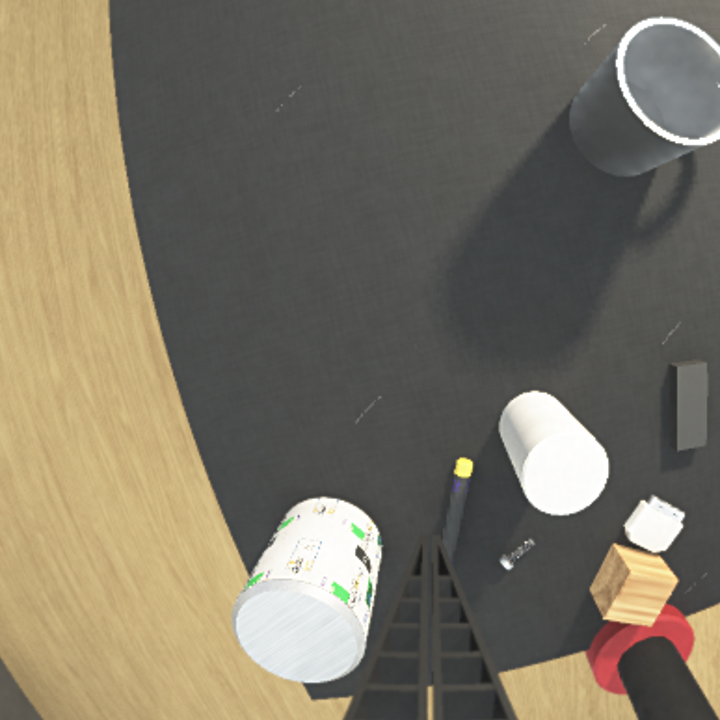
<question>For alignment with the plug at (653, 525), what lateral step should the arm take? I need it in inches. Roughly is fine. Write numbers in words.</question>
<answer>Right six inches.</answer>
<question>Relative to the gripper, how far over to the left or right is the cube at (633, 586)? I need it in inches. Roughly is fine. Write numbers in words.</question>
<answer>Right five inches.</answer>
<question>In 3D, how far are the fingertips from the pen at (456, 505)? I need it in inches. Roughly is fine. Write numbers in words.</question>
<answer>Eight inches.</answer>
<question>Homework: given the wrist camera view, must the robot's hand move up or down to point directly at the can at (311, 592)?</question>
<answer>Down.</answer>
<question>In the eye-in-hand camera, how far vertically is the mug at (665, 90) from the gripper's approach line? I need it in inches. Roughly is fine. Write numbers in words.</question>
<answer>Up eight inches.</answer>
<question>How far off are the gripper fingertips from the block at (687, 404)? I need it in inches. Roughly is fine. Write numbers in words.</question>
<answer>Ten inches.</answer>
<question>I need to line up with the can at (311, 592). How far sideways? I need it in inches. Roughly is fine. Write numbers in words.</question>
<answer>Left two inches.</answer>
